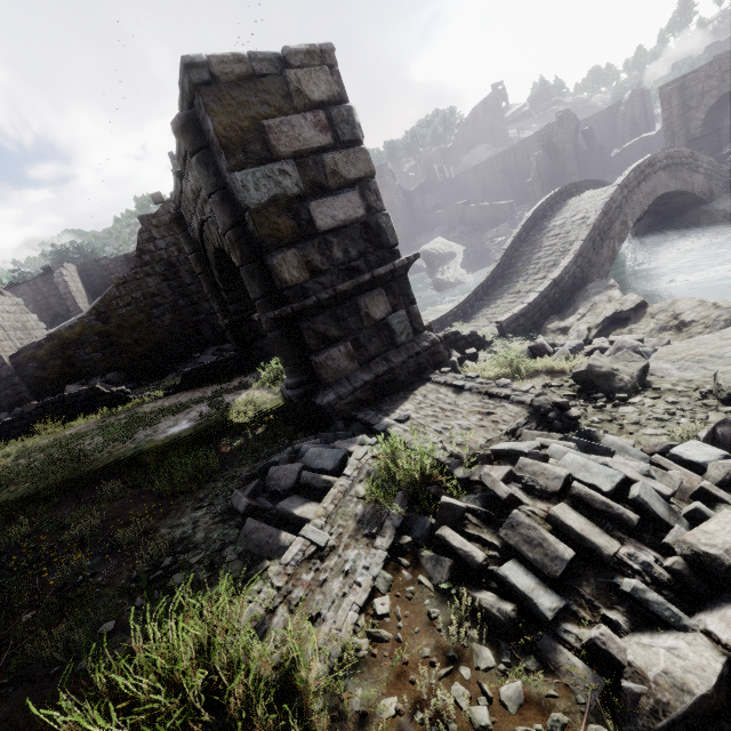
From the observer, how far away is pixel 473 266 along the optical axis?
35.3 meters

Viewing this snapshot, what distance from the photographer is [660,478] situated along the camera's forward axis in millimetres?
3617

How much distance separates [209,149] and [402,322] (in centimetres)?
450

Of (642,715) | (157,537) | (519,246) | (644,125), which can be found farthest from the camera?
(644,125)

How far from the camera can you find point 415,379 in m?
7.37

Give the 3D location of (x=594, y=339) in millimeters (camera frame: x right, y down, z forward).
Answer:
(6089, -683, 9719)

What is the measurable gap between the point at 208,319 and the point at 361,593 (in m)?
15.2

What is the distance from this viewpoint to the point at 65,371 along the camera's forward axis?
14180 mm

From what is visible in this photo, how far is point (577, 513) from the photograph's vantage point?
3301 mm

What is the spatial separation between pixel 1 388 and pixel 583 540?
720 inches

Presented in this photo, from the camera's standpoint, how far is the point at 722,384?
503 centimetres

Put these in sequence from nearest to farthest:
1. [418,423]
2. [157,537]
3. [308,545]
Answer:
[308,545]
[157,537]
[418,423]

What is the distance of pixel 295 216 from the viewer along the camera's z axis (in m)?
6.20

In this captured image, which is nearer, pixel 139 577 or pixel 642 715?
pixel 642 715

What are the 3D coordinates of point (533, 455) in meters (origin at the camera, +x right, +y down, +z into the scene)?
(1.85, 0.98, 4.01)

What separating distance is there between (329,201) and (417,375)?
144 inches

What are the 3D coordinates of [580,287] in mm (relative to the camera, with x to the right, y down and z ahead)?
(7837, -2848, 13305)

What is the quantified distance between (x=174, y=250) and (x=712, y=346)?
1729 centimetres

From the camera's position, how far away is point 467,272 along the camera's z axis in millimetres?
34562

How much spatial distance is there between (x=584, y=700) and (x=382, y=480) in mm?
2554

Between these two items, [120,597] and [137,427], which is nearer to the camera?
[120,597]

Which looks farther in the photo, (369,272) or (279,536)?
(369,272)

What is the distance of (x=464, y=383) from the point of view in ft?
20.6
